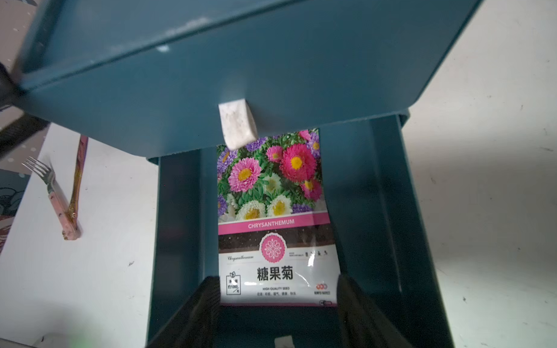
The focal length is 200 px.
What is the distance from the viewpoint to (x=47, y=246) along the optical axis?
0.359 m

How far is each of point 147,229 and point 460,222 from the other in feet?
1.362

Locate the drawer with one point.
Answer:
[370,210]

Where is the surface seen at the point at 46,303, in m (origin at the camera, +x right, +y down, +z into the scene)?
(-0.379, 0.197, 0.327)

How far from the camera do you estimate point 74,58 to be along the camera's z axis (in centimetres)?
7.0

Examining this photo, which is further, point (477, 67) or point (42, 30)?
point (477, 67)

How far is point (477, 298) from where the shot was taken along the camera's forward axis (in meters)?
0.206

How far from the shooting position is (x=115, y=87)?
7.8cm

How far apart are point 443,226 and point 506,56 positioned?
0.224m

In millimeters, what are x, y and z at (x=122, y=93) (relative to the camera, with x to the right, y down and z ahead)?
(-63, -31, 81)

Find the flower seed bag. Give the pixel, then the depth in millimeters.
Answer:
[274,217], 179 millimeters

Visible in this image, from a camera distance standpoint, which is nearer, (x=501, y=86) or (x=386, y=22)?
(x=386, y=22)

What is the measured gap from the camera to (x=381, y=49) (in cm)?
7.1

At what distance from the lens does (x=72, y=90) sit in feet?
0.255

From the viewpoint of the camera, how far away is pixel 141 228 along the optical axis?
319 millimetres

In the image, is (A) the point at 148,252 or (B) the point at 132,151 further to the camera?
(A) the point at 148,252

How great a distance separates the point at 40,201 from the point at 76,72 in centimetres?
52.3

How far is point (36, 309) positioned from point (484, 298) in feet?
2.036

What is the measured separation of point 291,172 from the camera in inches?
7.17
